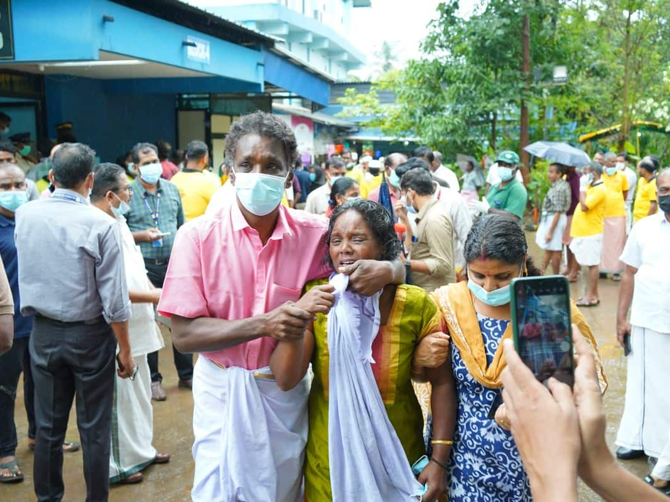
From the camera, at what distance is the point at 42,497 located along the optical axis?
12.3 feet

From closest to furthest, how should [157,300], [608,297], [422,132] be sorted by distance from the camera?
[157,300], [608,297], [422,132]

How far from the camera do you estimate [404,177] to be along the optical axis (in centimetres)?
552

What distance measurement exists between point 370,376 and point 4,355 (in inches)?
119

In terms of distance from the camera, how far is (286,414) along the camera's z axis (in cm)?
238

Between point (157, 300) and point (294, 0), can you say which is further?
point (294, 0)

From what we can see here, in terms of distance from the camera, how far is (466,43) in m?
16.4

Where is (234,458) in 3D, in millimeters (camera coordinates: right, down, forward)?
(-334, 689, 2262)

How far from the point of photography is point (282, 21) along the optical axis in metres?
31.4

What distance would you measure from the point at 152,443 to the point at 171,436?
0.52 feet

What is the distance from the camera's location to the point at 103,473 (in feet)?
12.4

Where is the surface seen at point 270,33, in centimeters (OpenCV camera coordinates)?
(-304, -1023, 3204)

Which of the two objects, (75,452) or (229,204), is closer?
(229,204)

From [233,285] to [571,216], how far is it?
9089 millimetres

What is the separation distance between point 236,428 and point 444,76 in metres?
15.9

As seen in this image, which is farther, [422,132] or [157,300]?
[422,132]

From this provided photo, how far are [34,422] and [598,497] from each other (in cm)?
376

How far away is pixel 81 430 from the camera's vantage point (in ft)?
12.3

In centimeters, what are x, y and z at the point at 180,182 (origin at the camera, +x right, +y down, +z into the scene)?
(-153, -68, 674)

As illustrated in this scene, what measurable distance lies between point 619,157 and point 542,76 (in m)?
4.68

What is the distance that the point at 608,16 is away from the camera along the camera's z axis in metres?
14.3

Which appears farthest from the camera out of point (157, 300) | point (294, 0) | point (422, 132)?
point (294, 0)

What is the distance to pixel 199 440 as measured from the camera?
243cm
